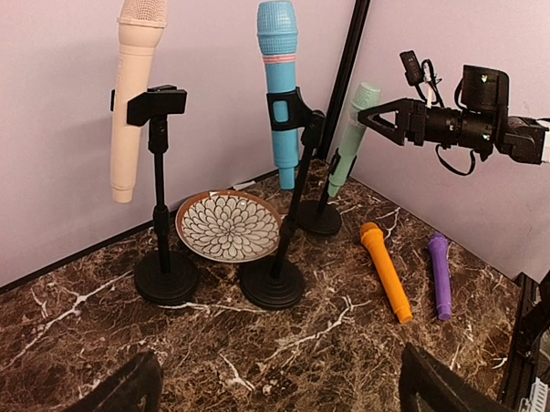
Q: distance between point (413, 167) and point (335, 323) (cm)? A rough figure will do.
54 centimetres

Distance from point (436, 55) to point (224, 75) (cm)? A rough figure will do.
54 centimetres

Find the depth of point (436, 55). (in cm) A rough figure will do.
66 centimetres

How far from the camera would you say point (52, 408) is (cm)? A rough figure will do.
27 centimetres

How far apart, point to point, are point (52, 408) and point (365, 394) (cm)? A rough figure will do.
43 centimetres

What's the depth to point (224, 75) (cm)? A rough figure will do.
56 centimetres

